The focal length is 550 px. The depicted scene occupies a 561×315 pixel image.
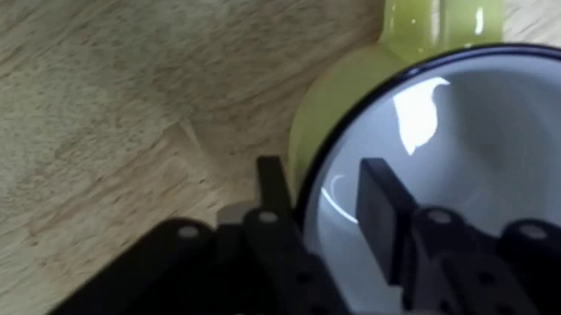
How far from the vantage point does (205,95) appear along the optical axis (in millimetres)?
218

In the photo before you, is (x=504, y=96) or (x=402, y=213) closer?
(x=402, y=213)

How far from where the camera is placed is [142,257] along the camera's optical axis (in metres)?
0.110

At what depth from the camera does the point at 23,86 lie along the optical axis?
0.213m

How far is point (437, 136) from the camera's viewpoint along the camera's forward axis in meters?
0.217

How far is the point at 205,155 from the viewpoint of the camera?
0.739ft

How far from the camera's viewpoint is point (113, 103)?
0.711ft

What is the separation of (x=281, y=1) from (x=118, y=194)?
0.104 meters

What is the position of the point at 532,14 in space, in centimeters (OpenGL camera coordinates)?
(9.4, 5.4, -21.7)

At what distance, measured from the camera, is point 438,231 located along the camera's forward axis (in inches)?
4.99

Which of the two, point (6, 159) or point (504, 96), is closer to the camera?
point (504, 96)

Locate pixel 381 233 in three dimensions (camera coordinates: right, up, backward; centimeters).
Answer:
(2.7, -2.0, -15.4)

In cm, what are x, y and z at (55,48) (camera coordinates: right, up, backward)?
(-8.9, 4.3, -20.9)

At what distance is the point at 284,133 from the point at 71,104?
0.087 m

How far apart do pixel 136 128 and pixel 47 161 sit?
0.040m

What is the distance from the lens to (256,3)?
0.209m

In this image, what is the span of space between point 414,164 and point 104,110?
0.408 ft

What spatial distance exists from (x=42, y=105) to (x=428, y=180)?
0.511 feet

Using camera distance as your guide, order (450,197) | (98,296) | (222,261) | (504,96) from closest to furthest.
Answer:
(98,296)
(222,261)
(504,96)
(450,197)

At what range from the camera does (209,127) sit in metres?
0.222

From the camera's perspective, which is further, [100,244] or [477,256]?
[100,244]

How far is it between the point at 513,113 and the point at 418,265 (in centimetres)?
9.1

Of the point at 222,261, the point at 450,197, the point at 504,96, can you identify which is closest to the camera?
the point at 222,261
